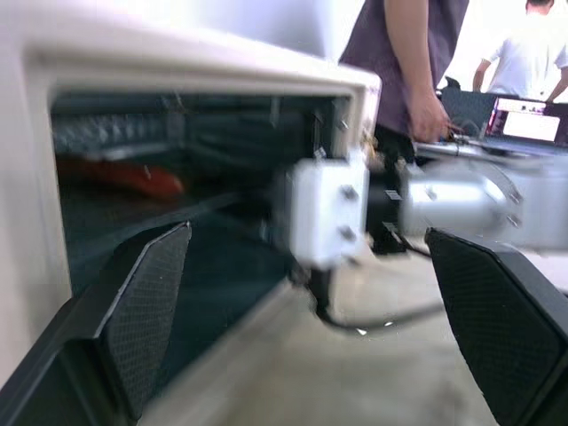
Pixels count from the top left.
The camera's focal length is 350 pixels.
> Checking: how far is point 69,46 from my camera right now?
9.2 cm
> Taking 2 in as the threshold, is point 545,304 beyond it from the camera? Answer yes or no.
yes
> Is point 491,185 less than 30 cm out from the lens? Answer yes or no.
yes
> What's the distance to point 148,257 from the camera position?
7.3 cm
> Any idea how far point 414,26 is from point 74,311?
101.3 cm
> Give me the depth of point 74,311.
6.2 cm
